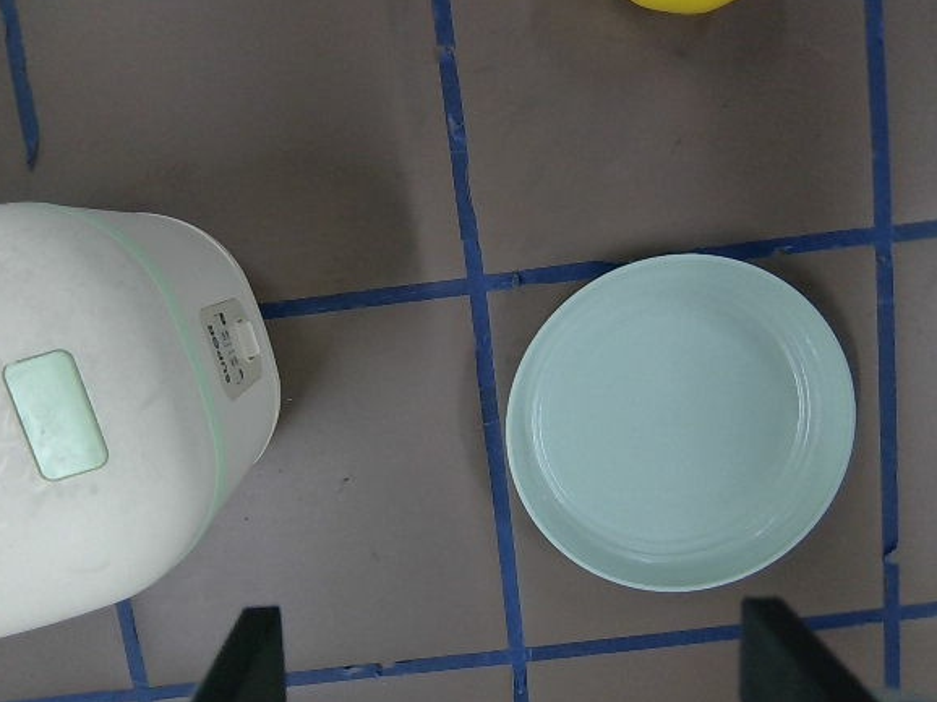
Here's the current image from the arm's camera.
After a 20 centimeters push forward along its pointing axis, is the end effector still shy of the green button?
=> No.
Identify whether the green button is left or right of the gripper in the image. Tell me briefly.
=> Looks like left.
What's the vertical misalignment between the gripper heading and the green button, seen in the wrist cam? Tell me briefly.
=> Estimate: 3.1 centimeters up.
